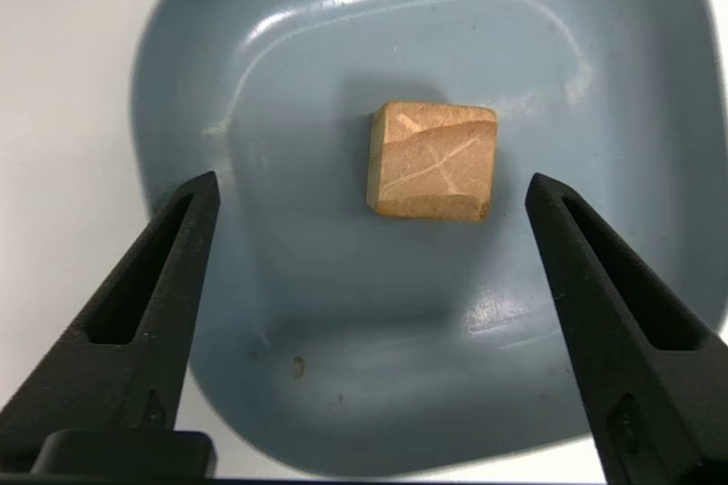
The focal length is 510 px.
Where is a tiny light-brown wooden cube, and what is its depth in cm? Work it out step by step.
Position in the image: (433, 160)
Opposite edges: (426, 218), (436, 104)
Apparent size = sqrt((436 - 426)^2 + (218 - 104)^2) = 114 px
Real size: about 2.6 cm
Distance = focal length * real size / apparent size = 510 * 2.6 / 114 = 11.6 cm
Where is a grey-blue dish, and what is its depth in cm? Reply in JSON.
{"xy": [642, 85], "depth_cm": 13.4}
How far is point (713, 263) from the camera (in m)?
0.128
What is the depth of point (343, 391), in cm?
14.4
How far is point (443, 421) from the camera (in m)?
0.141
